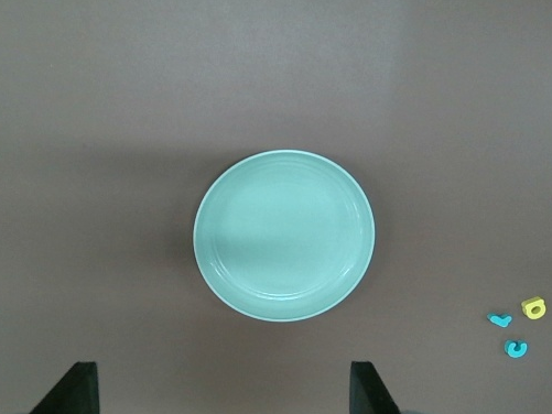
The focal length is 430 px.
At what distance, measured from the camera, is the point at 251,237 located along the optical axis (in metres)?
0.48

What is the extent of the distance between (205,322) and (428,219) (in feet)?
0.94

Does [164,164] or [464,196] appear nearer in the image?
[164,164]

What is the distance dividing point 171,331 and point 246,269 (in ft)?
0.40

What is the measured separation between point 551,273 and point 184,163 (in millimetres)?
459

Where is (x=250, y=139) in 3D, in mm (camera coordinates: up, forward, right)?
(73, 458, -28)

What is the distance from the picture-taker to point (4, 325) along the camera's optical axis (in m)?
0.49

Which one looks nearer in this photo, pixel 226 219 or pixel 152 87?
pixel 152 87

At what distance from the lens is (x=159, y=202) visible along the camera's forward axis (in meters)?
0.47

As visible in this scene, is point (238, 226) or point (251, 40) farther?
point (238, 226)

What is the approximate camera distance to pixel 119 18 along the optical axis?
1.361 ft

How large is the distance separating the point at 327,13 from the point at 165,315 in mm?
379

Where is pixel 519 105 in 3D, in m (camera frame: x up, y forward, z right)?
(0.111, 0.476, 0.264)

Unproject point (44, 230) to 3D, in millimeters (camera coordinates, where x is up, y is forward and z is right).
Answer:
(-26, 461, -259)

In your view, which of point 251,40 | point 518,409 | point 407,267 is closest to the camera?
point 251,40

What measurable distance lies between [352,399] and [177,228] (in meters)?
0.35

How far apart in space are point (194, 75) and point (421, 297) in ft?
1.21

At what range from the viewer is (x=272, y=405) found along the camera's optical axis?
54.7 centimetres

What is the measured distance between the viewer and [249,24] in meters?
0.43

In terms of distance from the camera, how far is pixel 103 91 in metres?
0.43

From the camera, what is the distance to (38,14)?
0.41 metres

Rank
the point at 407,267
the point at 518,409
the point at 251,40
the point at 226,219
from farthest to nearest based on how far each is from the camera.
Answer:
the point at 518,409
the point at 407,267
the point at 226,219
the point at 251,40

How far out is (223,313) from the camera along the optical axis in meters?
0.51
